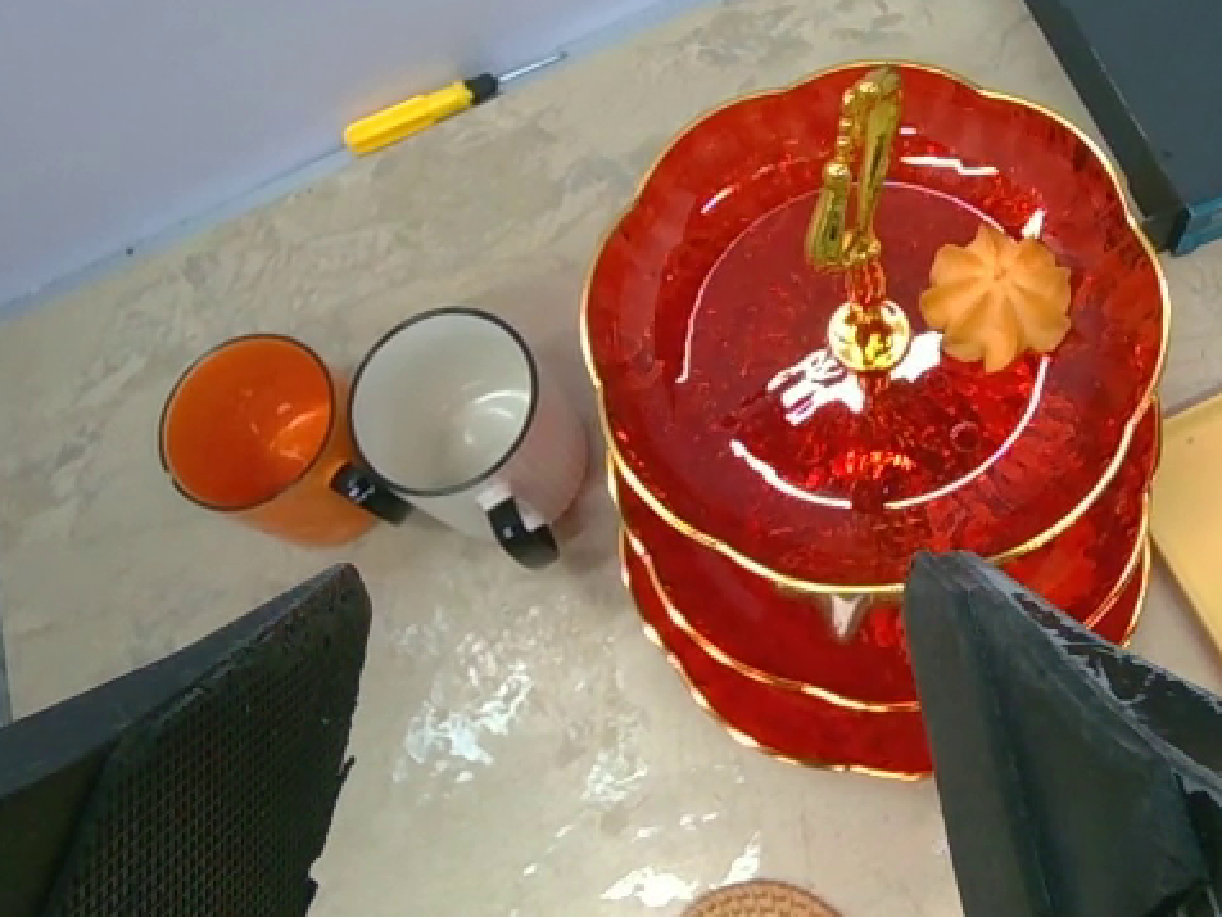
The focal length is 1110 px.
### How far away does the yellow screwdriver at (x=458, y=96) sit from the point where this was shot, in inches? Use a full sentence.
Along the camera's viewing axis, the yellow screwdriver at (x=458, y=96) is 26.2 inches out.

### distance from camera to the white mug at (x=458, y=427), in inches? Use a full sentence.
The camera depth at the white mug at (x=458, y=427) is 21.1 inches.

### From where this photo was taken, how far away is the orange mug at (x=252, y=422), in inches? Use a full sentence.
The orange mug at (x=252, y=422) appears at a camera distance of 21.8 inches.

### how far between the yellow screwdriver at (x=458, y=96) and the orange mug at (x=252, y=422)
Answer in inches. Use a full sentence.
The segment joining the yellow screwdriver at (x=458, y=96) and the orange mug at (x=252, y=422) has a length of 9.3 inches.

### Do you know how wide the white mug at (x=458, y=427) is, in inches? Use a full sentence.
The white mug at (x=458, y=427) has a width of 4.5 inches.

